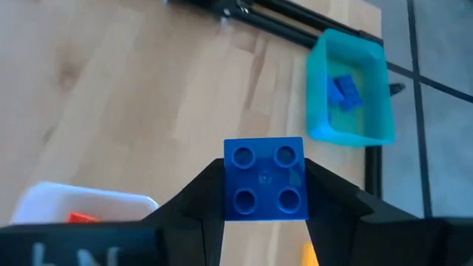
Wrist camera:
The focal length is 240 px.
Quick one: is the teal bin @ (x=345, y=55) under 6 cm wide? Write 1 for yes and 0 for no. Answer: 0
Estimate how far from the lens the teal bin @ (x=345, y=55) is. Answer: Around 45.1 cm
Please tell me the depth of the blue four-stud block @ (x=352, y=102) as seen from the camera. Answer: Around 43.0 cm
